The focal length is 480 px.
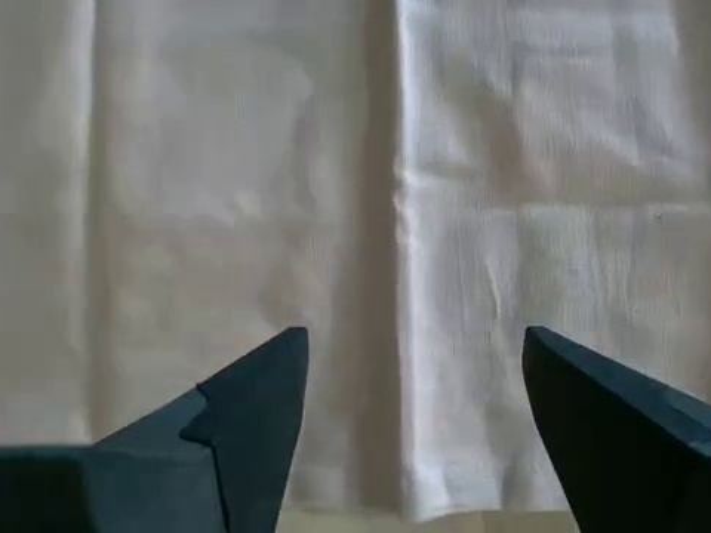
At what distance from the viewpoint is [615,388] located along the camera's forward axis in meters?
0.07

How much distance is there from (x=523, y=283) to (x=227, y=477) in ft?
0.40

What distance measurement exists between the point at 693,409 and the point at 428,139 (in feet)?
0.38

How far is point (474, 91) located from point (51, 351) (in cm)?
17.0

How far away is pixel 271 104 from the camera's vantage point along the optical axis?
6.75 inches

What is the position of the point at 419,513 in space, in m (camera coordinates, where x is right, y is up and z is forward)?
(0.021, -0.080, 0.155)

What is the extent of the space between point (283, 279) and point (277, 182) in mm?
34

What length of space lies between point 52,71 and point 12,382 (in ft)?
0.37

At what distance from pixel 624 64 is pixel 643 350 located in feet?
0.31

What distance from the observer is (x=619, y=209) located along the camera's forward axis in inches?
5.92

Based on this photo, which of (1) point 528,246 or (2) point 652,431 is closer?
(2) point 652,431

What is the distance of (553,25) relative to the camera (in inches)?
6.27

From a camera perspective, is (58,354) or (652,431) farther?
(58,354)

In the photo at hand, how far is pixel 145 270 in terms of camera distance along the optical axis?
17.0 centimetres

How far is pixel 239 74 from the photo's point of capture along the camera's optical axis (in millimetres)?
173

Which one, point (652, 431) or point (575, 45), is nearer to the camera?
point (652, 431)

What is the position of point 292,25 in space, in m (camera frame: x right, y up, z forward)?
(-0.022, 0.085, 0.172)

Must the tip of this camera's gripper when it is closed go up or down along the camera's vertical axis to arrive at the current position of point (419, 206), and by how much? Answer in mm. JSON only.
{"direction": "up", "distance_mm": 39}

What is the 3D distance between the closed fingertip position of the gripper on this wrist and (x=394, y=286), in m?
0.06

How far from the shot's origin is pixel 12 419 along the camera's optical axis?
169 mm

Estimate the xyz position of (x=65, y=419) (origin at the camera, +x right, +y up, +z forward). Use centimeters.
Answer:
(-9.9, -5.2, 16.7)

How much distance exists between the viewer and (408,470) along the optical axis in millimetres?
157

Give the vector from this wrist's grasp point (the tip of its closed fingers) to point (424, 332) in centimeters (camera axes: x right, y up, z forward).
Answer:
(0.7, -0.3, 5.1)

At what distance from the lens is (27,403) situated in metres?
0.17

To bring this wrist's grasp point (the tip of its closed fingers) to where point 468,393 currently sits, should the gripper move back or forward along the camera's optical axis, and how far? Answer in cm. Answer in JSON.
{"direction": "forward", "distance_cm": 4.9}
